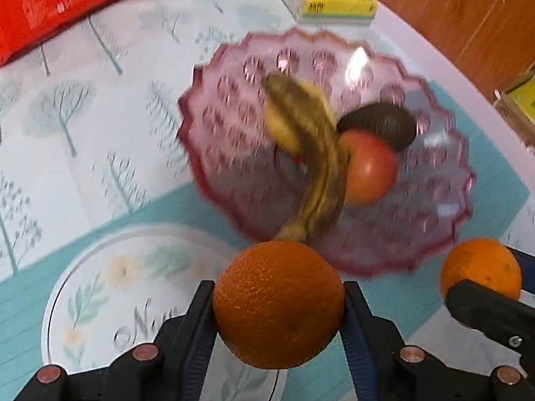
### How much jaw opening does the big orange at (x=280, y=297) require in meters? Answer in a sentence.
The width of the big orange at (x=280, y=297) is 0.040 m.

### In this picture, how far from the camera is the big orange at (x=280, y=297) in meters? Answer in a sentence.
The big orange at (x=280, y=297) has a depth from the camera of 0.095 m.

